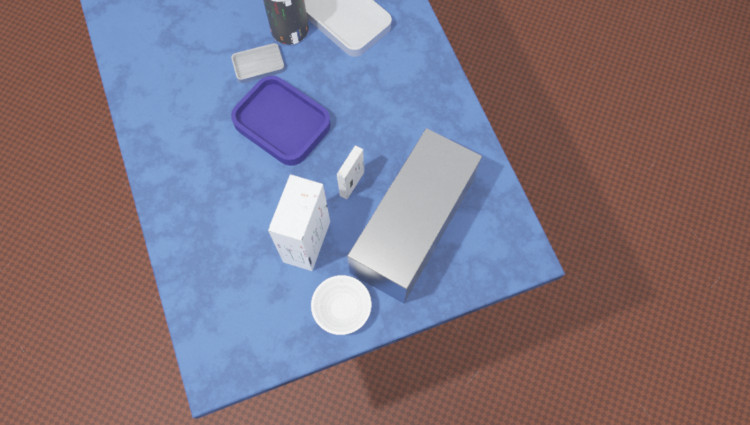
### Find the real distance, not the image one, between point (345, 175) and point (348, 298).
18.2cm

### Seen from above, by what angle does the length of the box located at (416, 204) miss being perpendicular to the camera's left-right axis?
30 degrees

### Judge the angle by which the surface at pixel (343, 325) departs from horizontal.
45 degrees

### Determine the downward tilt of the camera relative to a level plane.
69 degrees

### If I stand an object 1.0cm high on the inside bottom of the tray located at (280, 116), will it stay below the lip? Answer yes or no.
yes

